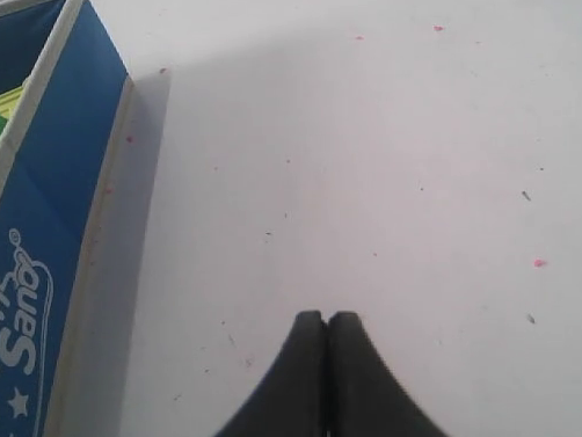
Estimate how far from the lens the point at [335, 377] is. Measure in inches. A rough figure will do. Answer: 4 inches
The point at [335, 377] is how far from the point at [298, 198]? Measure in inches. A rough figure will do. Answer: 10 inches
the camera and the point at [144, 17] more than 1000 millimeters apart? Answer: nope
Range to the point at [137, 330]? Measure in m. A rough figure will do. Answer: 0.30 meters
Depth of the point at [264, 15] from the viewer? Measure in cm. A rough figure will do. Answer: 50 centimeters
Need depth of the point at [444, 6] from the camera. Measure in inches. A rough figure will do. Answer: 17 inches
